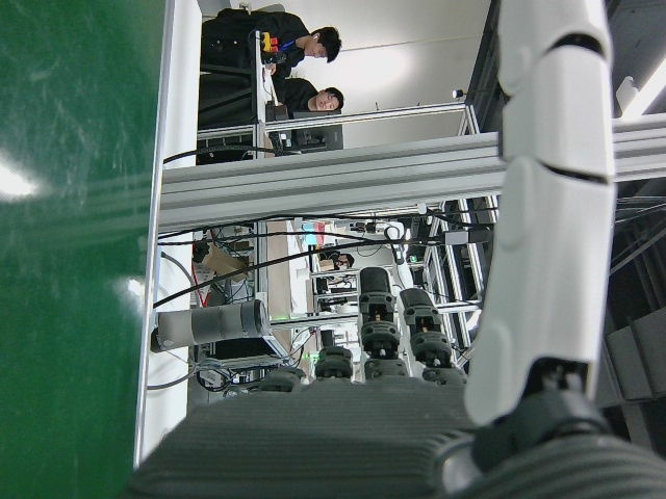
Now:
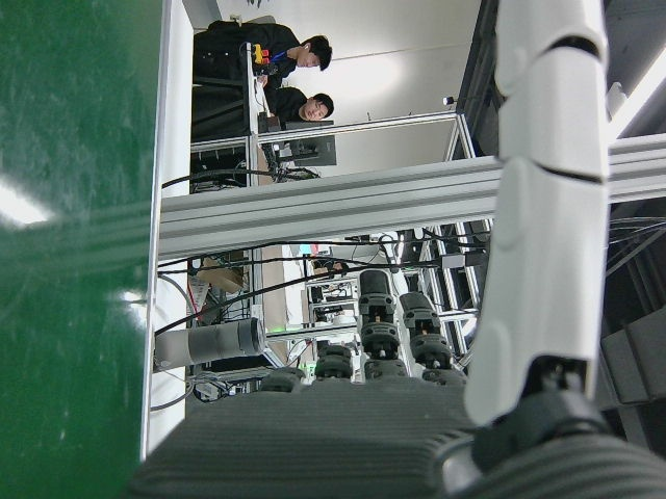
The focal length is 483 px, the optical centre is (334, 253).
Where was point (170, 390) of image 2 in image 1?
[172, 370]
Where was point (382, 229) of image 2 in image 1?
[385, 205]
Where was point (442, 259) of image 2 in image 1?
[445, 235]
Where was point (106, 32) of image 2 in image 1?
out of view
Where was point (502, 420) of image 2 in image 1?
on the gripper
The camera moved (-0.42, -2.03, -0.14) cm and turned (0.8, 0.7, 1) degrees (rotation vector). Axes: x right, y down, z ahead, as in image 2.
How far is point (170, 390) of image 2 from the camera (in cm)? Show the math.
In image 1: (172, 370)
Lens distortion: small
Without the rotation = (172, 370) rotated by (-0.8, -0.7, -1) degrees = (167, 381)
Parallax in y = 381 − 390 = -9 px, too small to triangulate
Depth ≈ 102.6 cm
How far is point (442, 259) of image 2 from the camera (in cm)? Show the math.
In image 1: (445, 235)
Lens distortion: small
Without the rotation = (445, 235) rotated by (-0.8, -0.7, -1) degrees = (438, 240)
Parallax in y = 240 − 259 = -19 px
Pixels from centre = 240 − 253 = -13 px
Depth = (focal length × move down − pixels from centre × move ahead) ÷ parallax = (483 × (-2.03) − (-13) × (-0.14)) ÷ (-19) = (-980.49 − 1.82) ÷ (-19) = -982.31 ÷ (-19) = 51.7 cm
